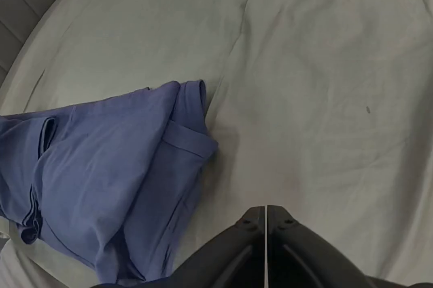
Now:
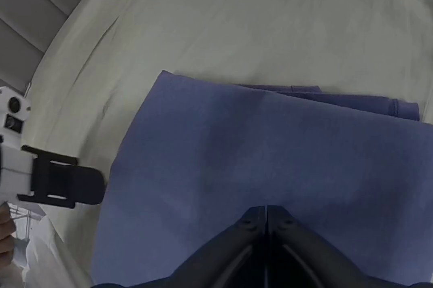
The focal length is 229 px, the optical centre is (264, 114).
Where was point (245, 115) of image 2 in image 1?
[105, 111]
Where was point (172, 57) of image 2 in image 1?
[80, 90]
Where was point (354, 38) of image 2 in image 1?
[181, 49]
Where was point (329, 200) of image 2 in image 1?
[138, 145]
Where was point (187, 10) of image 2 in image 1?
[90, 53]
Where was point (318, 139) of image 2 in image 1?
[135, 113]
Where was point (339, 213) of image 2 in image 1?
[143, 152]
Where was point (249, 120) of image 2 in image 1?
[107, 113]
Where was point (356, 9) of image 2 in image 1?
[187, 28]
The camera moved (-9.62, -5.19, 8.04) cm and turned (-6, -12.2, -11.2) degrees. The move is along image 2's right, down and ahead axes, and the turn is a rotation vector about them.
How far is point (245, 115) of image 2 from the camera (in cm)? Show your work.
Match in image 1: (105, 111)
Lens distortion: too large to triangulate
Estimated depth ≈ 13.9 cm
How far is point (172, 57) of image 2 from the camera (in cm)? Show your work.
Match in image 1: (80, 90)
Lens distortion: too large to triangulate
Estimated depth ≈ 23.1 cm
